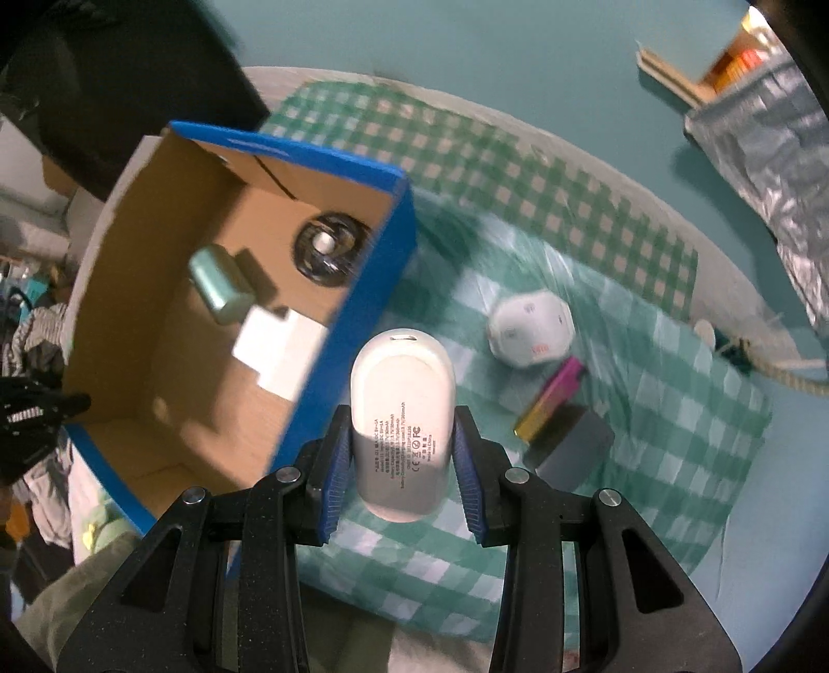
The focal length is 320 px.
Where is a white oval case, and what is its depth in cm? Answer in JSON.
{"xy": [402, 420], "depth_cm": 9.2}
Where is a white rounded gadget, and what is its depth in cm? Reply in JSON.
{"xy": [529, 332], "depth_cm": 22.7}
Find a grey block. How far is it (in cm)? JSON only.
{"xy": [575, 445], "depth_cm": 20.0}
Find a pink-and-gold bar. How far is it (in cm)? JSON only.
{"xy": [552, 404], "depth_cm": 23.3}
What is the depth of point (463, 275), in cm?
25.5
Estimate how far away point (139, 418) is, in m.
0.271
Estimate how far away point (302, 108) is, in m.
0.659
